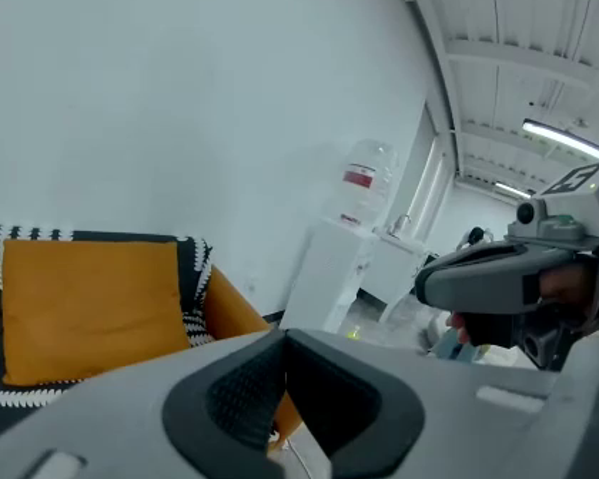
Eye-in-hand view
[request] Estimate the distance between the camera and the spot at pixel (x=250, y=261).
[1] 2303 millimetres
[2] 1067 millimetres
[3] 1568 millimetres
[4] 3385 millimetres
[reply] 2
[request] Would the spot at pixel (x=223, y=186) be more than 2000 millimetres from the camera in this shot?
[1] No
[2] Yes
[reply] 1
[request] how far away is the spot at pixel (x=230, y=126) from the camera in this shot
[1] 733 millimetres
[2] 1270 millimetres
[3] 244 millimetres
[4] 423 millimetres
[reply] 1
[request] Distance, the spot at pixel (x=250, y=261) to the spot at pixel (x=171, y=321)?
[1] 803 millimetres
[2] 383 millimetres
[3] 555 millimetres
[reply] 3
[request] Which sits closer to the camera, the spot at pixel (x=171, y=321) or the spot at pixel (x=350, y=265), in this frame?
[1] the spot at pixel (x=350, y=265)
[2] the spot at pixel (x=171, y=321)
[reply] 2
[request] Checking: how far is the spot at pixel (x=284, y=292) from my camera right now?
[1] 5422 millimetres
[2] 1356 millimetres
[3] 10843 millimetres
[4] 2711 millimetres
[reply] 2
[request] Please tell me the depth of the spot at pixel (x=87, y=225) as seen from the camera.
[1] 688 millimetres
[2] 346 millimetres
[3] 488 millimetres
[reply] 3
